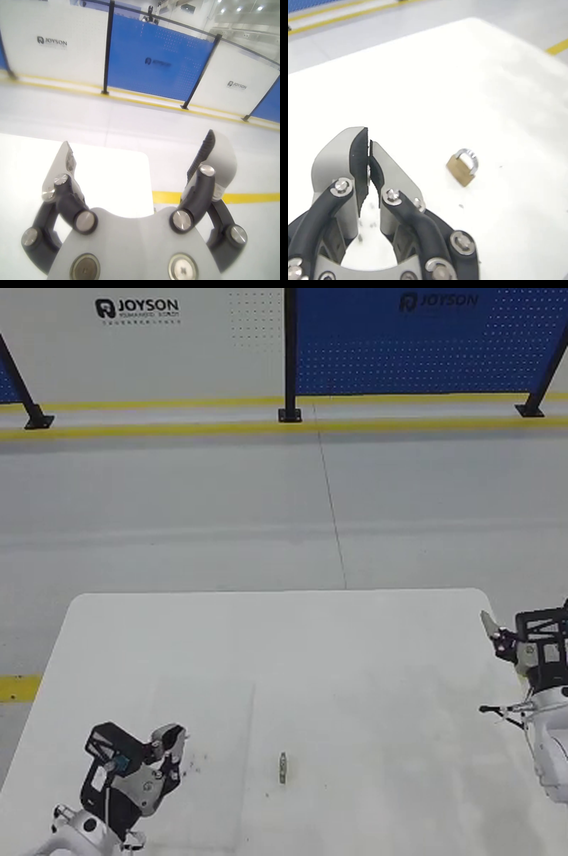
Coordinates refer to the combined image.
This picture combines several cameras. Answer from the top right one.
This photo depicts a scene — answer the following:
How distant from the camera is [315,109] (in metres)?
0.353

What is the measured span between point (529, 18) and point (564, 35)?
0.408m

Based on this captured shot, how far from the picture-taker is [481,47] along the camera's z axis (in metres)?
0.600

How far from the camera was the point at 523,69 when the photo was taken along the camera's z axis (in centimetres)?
55.9

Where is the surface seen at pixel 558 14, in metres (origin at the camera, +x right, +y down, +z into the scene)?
(1.629, -1.575, 2.772)

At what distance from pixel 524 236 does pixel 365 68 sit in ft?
1.476

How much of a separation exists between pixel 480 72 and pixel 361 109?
0.313 meters

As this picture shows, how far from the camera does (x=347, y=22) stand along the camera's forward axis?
5.804 feet

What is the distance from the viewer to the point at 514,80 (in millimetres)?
522

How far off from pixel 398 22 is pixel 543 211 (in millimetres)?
2103

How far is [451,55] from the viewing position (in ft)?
1.804

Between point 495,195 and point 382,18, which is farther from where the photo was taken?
point 382,18

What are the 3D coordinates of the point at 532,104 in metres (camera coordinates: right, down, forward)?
(0.218, -0.075, 0.477)

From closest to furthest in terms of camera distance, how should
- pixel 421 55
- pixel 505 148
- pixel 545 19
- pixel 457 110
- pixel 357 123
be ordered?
pixel 357 123
pixel 505 148
pixel 457 110
pixel 421 55
pixel 545 19

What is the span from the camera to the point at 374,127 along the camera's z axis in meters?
0.355

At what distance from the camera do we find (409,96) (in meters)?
0.424

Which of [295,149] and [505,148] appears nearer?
[295,149]
